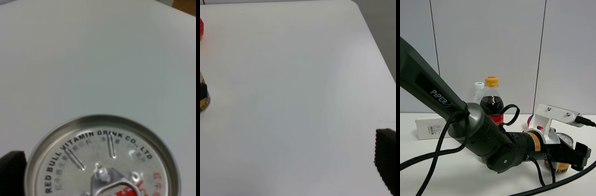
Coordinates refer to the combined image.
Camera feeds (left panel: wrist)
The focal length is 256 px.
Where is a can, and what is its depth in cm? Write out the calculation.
Position in the image: (104, 158)
Endpoints: (31, 155), (171, 155)
Size in the image = 171 - 31 = 140 px
Actual size ≈ 5.4 cm
Depth = focal length * actual size / size in the image = 256 * 5.4 / 140 = 9.9 cm
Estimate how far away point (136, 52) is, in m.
0.316
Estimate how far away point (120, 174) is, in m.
0.098
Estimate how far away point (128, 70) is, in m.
0.287
